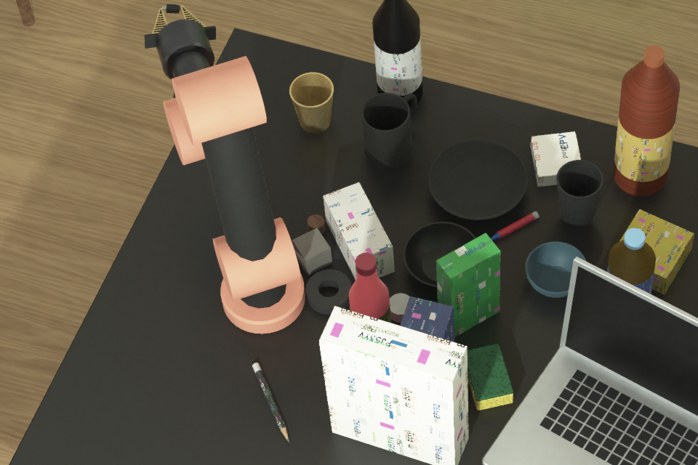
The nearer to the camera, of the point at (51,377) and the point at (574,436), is the point at (574,436).
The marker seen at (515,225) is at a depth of 3.03 metres.
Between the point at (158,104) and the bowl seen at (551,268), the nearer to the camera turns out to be the bowl seen at (551,268).
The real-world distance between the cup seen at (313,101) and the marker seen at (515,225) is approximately 0.41 metres.
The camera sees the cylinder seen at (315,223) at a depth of 3.04 metres.
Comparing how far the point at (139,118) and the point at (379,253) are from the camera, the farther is the point at (139,118).
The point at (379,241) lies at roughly 2.95 metres from the camera.
